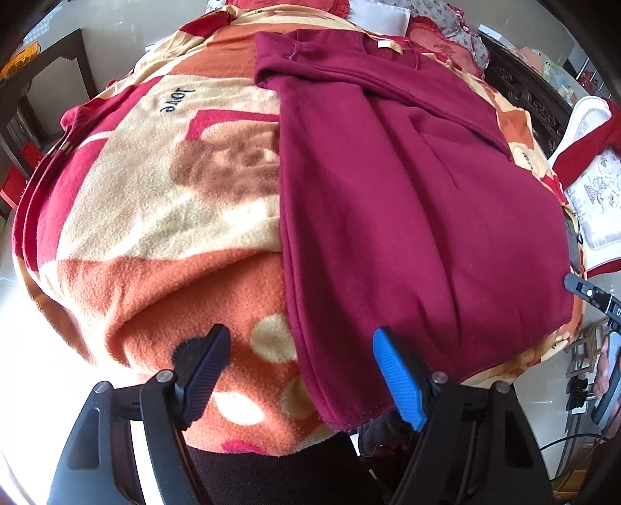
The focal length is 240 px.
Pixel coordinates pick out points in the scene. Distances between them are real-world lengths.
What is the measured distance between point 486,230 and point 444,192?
0.052 m

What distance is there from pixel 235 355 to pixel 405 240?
0.410 feet

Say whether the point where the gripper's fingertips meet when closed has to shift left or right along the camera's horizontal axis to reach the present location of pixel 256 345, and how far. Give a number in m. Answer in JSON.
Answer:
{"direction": "left", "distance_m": 0.023}

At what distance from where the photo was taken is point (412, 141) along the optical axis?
189 mm

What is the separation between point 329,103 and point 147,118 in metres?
0.186

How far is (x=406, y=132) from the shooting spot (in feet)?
0.633

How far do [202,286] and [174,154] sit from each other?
125 mm

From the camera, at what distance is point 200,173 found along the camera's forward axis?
0.163 m

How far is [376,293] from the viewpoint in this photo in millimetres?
137

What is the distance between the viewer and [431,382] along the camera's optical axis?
2.71 inches

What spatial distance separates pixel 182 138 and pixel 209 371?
19.1 cm

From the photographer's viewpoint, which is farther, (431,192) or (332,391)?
(431,192)

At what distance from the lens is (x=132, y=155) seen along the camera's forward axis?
0.151 metres

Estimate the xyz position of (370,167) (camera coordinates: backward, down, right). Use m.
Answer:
(-0.166, -0.075, 0.054)

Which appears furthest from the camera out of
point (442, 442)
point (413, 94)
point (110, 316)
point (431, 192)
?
point (413, 94)

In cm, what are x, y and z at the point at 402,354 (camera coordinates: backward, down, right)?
(-8.8, 3.7, 4.3)

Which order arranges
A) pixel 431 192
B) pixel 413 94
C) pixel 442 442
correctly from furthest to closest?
1. pixel 413 94
2. pixel 431 192
3. pixel 442 442

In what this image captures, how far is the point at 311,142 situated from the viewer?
0.573 ft

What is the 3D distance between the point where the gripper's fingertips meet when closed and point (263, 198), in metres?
0.085

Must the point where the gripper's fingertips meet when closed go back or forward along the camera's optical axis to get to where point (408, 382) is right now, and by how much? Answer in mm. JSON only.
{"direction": "back", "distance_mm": 58}

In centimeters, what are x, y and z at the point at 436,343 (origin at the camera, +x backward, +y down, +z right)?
(-12.7, 5.0, 8.6)

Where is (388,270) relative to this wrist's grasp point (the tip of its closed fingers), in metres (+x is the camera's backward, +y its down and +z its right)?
(-0.012, -0.031, 0.056)

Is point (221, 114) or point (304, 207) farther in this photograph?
point (221, 114)

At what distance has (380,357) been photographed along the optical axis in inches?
4.11

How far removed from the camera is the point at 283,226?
0.138m

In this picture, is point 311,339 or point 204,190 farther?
point 204,190

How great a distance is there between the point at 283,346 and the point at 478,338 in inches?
5.34
